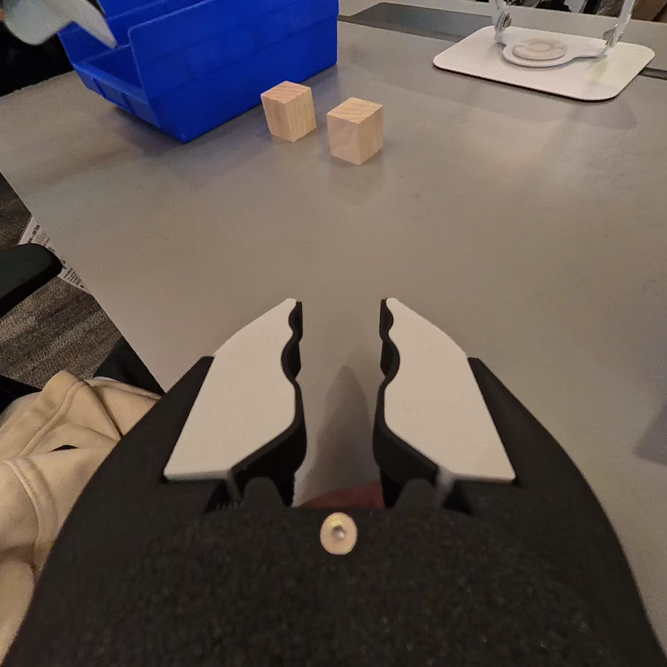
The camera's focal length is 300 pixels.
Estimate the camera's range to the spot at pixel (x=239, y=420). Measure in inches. About 2.9 inches from the camera.
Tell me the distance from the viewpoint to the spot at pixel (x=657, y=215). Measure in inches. It's about 8.6 inches away.
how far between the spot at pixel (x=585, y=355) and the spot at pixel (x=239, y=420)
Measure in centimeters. My estimate is 19.7 centimeters.
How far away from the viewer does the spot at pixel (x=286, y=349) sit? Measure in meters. Somewhere near 0.097 meters.
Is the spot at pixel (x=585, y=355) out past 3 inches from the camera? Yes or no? Yes.
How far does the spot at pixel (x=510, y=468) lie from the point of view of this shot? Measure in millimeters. 63 millimeters from the camera.
